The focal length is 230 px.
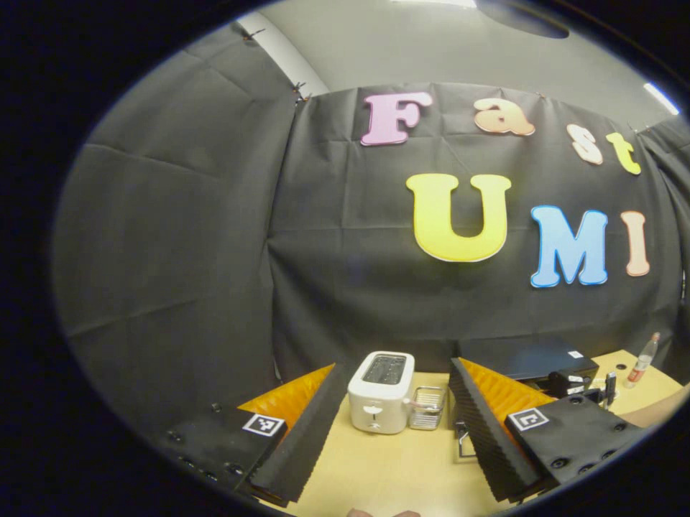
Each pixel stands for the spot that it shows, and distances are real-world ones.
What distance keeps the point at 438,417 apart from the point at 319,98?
1.457 meters

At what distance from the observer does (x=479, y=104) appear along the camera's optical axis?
62.8 cm

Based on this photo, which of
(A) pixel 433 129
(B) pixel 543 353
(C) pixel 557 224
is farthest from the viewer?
(A) pixel 433 129

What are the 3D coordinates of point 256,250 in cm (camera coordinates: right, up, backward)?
(-30.1, 3.2, -73.3)

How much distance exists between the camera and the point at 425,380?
0.651 meters

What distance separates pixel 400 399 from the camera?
0.373 m

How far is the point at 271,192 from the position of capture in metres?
0.813

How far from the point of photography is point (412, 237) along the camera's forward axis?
719 millimetres

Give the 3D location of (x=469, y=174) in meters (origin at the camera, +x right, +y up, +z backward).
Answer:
(0.418, 0.339, -0.664)

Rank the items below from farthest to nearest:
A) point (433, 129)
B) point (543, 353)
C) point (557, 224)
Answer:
point (433, 129) → point (557, 224) → point (543, 353)

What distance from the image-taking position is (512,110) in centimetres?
56.3

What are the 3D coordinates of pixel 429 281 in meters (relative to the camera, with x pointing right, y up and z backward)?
(0.268, -0.083, -0.695)

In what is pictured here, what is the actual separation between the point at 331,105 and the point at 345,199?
0.579 metres

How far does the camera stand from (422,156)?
725 mm

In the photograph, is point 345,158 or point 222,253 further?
point 345,158

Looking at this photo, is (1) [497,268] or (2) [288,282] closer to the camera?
(1) [497,268]

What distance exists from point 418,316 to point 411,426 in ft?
1.353

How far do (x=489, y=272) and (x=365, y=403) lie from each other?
1.874ft

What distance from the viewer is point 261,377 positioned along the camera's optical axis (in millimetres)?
669

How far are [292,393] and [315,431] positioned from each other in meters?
0.030

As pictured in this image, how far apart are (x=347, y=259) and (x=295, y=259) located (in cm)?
19.7

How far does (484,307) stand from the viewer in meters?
0.633
